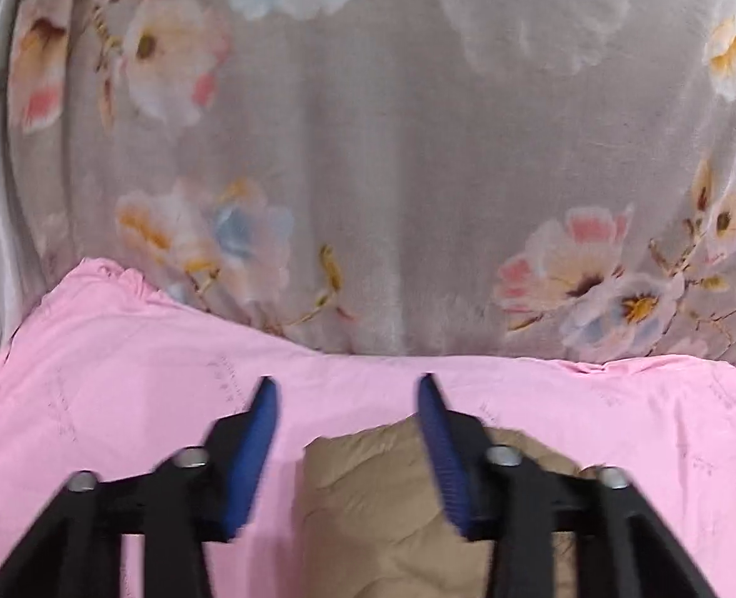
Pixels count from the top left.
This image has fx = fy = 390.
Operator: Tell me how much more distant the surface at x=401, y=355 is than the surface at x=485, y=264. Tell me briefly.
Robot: Around 108 millimetres deeper.
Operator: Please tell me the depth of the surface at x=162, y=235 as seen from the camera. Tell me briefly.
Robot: About 488 millimetres.
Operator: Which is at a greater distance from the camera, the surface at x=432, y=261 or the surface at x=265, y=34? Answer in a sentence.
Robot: I think the surface at x=432, y=261.
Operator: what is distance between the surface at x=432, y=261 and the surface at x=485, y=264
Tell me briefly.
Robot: About 68 millimetres, straight-line.
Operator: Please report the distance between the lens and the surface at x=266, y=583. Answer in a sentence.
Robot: I'd estimate 272 millimetres.
